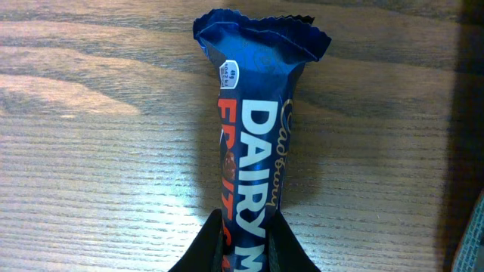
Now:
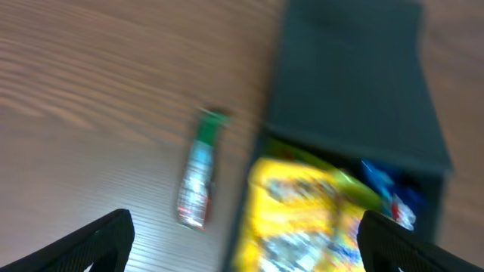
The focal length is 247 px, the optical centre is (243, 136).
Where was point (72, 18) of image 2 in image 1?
out of view
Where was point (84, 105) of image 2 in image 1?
[84, 46]
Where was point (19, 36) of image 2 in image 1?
out of view
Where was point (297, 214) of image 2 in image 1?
out of view
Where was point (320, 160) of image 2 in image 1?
out of view
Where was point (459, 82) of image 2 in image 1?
out of view
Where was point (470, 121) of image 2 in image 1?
out of view
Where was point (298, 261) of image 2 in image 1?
out of view
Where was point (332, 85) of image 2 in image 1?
out of view
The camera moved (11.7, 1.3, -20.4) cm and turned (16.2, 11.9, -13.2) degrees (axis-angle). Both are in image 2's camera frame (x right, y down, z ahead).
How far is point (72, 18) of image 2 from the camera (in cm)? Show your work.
Match in image 1: out of view, so can't triangulate
Depth ≈ 29.6 cm
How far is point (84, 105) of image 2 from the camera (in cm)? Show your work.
Match in image 1: (84, 46)
Lens distortion: small
Without the rotation = (84, 46) rotated by (-16.2, -11.9, 13.2) degrees = (39, 70)
Disparity in x = 39 - 84 = -45 px
Pixels from centre = 39 - 243 = -204 px
Depth = (focal length · move right - pixels from centre · move ahead) / disparity = (247 · 11.7 - (-204) · (-20.4)) / (-45) = (2889.9 - 4161.6) / (-45) = -1271.7 / (-45) = 28.3 cm
